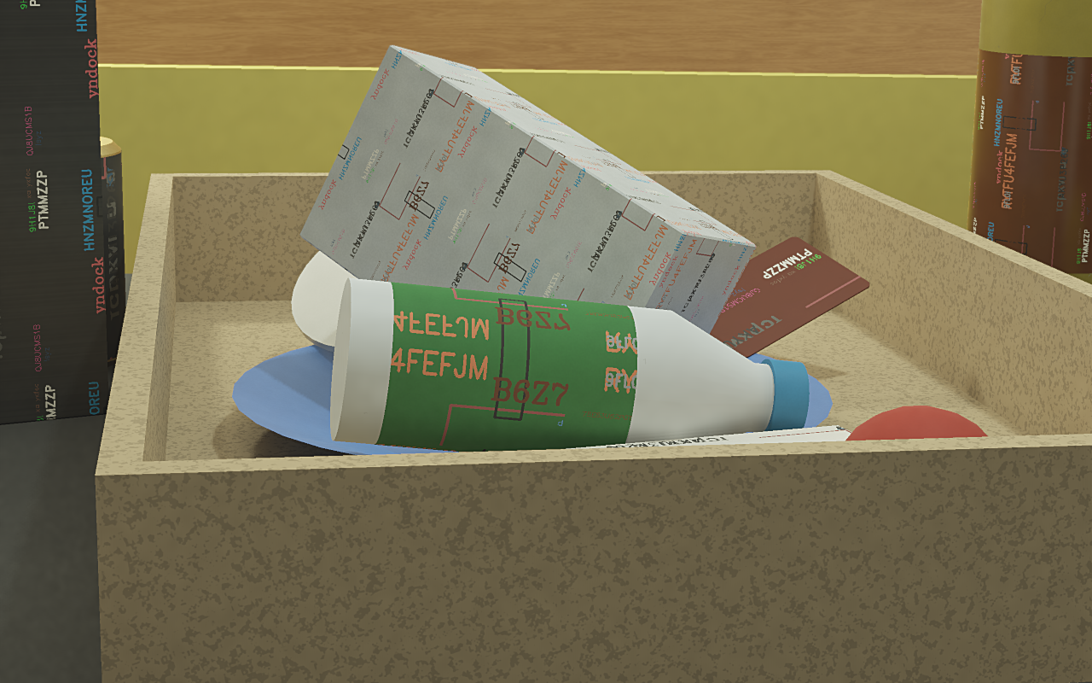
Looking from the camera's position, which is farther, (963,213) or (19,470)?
(963,213)

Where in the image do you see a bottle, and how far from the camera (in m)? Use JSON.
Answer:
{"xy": [540, 374], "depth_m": 0.689}

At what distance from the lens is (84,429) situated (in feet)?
2.81

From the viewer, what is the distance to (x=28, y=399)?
0.86 m

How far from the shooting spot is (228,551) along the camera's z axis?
54.1 centimetres

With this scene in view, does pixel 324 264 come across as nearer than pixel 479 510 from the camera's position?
No

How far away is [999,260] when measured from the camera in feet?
2.93

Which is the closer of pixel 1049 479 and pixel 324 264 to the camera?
pixel 1049 479

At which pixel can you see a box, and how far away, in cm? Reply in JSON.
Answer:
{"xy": [509, 202], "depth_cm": 80.2}

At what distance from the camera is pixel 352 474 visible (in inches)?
21.36

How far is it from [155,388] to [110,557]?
6.13 inches

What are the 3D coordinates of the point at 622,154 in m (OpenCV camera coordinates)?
(0.050, -0.123, 1.290)

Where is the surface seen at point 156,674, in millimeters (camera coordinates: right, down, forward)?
(-109, 93, 546)

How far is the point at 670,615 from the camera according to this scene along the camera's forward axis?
1.864 ft

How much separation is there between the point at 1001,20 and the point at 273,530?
631mm

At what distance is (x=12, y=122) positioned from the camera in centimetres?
83.6

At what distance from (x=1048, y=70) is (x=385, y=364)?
49.5 centimetres

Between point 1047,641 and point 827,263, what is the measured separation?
39.9 cm

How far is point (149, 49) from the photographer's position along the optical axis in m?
3.88
